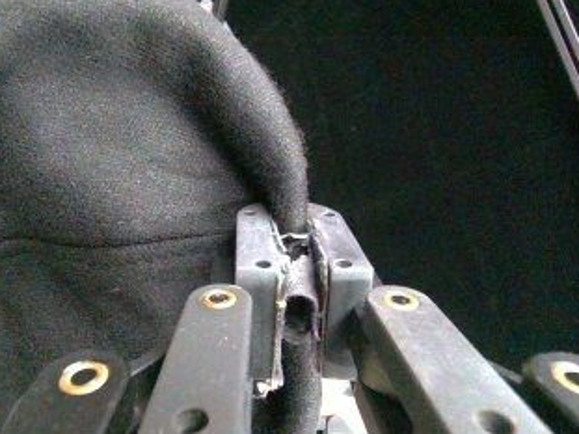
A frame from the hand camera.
Which one is farther, camera-wise: point x=269, y=287 or point x=367, y=202? Tell me briefly. Answer: I think point x=367, y=202.
Does point x=406, y=265 appear closer to the camera than point x=345, y=315 in this picture? True or false? Answer: false
Check if point x=282, y=51 is closer to camera than point x=395, y=81. True or false? Answer: false
what is distance of point x=397, y=15 to the camera
Roughly is fine. Tell me briefly. Answer: I'd estimate 1.2 metres.
What is the true 3D distance from point x=406, y=265 to point x=269, y=287? Roughly is fine. Tell me briefly. Answer: 1.3 metres or so.
